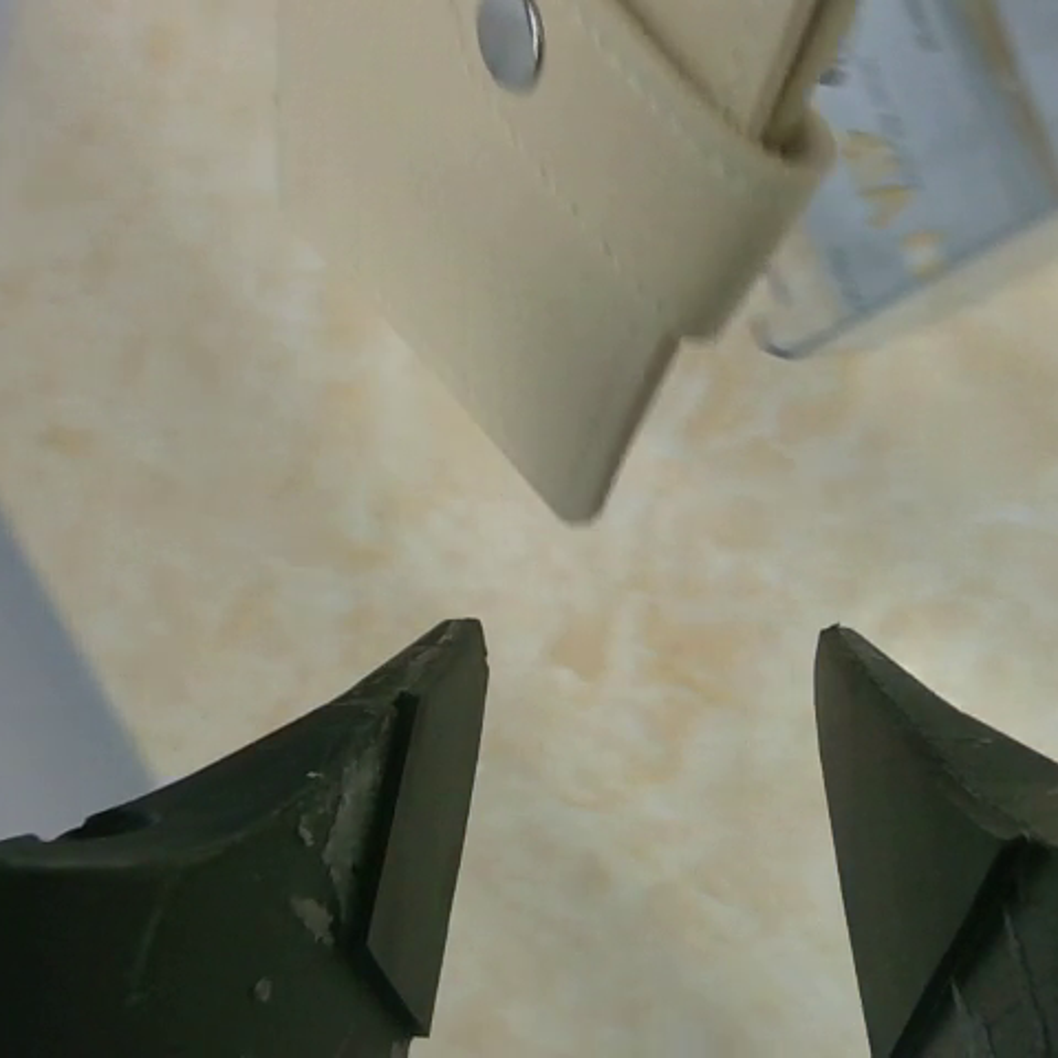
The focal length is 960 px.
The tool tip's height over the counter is 162mm.
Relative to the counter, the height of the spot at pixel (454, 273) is 192mm.
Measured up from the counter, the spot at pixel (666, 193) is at 202mm.
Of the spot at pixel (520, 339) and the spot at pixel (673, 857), the spot at pixel (673, 857) is lower.
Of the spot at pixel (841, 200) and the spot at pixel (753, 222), the spot at pixel (753, 222) is higher.
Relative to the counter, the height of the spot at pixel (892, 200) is 16mm.
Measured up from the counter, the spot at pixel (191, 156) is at 0mm.
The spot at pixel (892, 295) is 17mm above the counter.
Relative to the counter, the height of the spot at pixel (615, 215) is 200mm.
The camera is 281mm above the counter.
